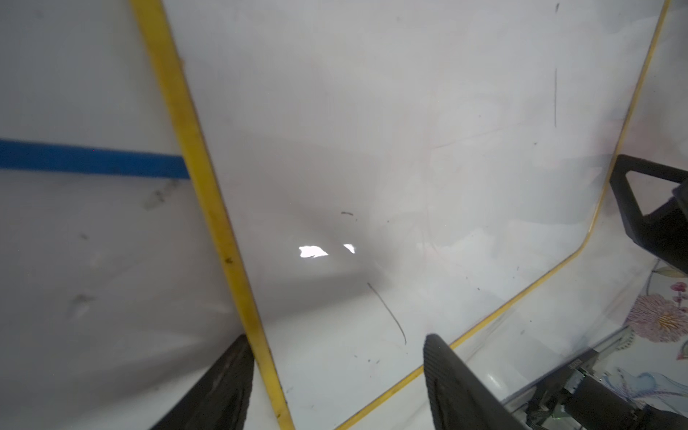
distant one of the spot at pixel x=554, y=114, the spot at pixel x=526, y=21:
the spot at pixel x=554, y=114
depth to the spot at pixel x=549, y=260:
0.203 metres
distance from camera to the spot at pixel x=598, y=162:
0.187 metres
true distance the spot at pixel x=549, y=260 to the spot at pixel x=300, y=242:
0.218 metres
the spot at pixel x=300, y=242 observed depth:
0.091 metres
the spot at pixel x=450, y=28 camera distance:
0.087 metres
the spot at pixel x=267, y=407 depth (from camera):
0.114 metres
